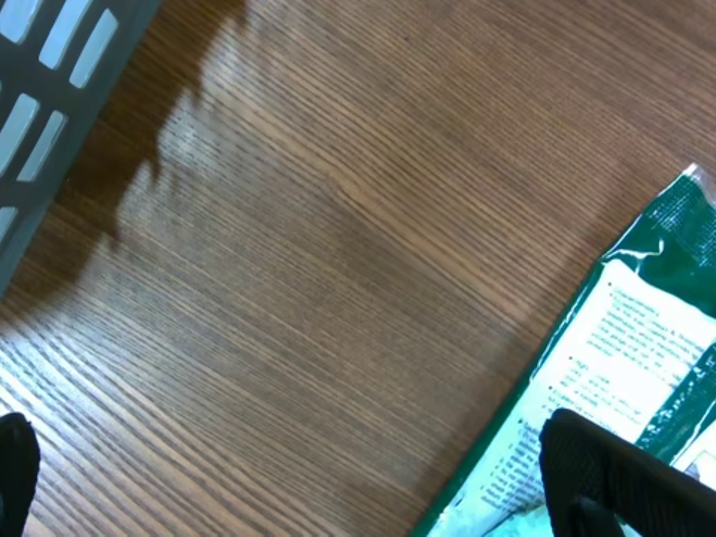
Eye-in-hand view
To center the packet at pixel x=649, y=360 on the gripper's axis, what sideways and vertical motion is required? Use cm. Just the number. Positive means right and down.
[14.6, 4.7]
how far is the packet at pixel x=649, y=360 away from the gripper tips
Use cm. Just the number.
17.7
